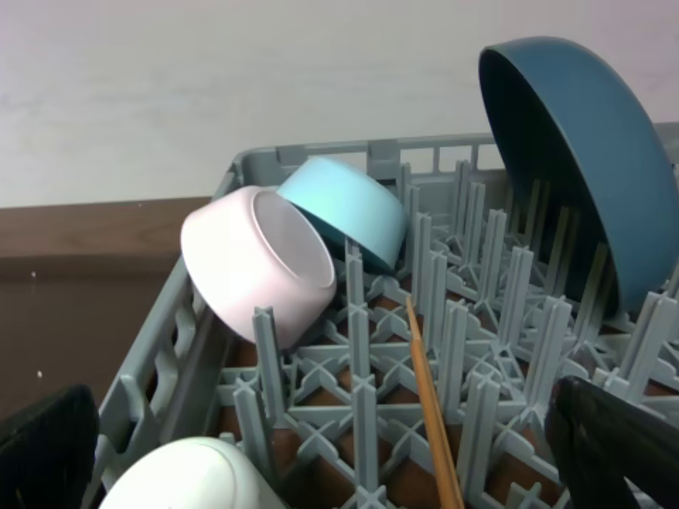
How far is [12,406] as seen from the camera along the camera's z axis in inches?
12.23

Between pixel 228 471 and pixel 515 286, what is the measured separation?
22.2 centimetres

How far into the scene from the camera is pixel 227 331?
1.134ft

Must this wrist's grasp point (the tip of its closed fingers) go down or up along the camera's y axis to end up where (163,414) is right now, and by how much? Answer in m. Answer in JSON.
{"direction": "down", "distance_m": 0.048}

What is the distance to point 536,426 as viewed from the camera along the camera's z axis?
274 millimetres

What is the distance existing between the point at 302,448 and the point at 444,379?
94 millimetres

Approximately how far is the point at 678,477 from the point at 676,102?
0.66m

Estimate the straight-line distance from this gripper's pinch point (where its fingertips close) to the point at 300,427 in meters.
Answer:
0.20

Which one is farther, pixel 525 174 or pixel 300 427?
pixel 525 174

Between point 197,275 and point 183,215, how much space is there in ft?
1.08

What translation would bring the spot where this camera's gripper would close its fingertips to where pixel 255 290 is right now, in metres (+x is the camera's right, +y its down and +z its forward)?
(-0.045, -0.013, 0.179)

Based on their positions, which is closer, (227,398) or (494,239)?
(227,398)

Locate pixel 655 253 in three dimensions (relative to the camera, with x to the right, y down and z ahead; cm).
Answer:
(16.8, 0.0, 25.2)

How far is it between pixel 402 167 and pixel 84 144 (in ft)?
1.36

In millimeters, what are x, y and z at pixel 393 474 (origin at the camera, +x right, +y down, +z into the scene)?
(30, 123, 258)

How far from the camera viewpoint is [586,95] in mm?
242

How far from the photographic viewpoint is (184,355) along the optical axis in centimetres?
26.6

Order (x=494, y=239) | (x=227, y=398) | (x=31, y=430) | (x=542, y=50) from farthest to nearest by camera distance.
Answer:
1. (x=494, y=239)
2. (x=227, y=398)
3. (x=542, y=50)
4. (x=31, y=430)

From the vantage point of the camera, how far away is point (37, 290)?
438mm

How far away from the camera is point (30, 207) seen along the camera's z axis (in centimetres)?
62.3

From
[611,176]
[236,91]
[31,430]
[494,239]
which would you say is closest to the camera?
[31,430]

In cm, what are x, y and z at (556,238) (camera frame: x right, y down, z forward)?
(16.7, -1.3, 36.1)

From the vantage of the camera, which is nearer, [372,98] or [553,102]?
[553,102]

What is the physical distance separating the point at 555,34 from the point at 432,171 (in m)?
0.22

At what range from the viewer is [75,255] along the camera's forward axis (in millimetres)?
498

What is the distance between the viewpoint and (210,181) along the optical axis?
61.0 cm

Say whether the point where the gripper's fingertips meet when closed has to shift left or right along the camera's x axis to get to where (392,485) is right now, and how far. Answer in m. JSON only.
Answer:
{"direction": "right", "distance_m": 0.034}
